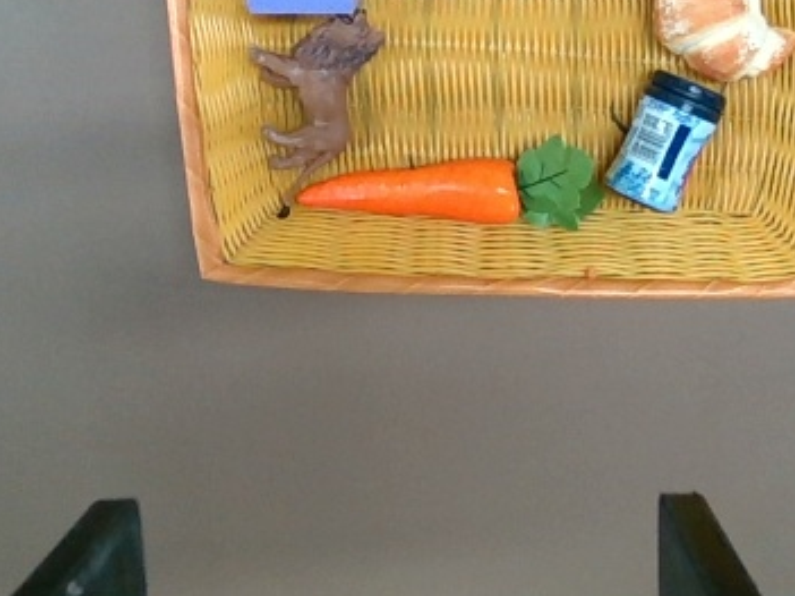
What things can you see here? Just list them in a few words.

Basket, toy lion, carrot, black-lidded container, bread, blue object, gripper fingers

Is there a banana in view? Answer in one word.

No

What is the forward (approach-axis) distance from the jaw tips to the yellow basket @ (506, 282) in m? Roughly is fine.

0.36

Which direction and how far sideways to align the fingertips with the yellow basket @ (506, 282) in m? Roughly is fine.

right 0.04

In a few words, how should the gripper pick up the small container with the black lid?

Grip its sides, gently but firmly

